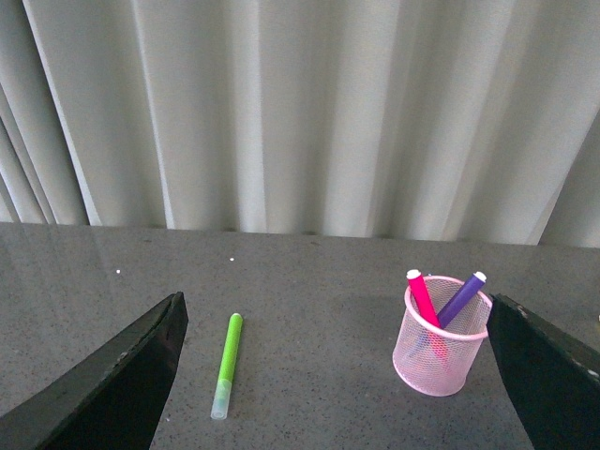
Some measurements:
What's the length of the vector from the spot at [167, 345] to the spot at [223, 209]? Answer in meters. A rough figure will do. 0.60
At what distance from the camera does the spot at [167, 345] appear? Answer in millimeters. 87
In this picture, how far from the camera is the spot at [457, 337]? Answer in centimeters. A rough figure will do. 34
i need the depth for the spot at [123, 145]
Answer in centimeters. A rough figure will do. 60
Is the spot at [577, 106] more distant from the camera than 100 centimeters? no
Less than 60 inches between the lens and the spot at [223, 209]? yes
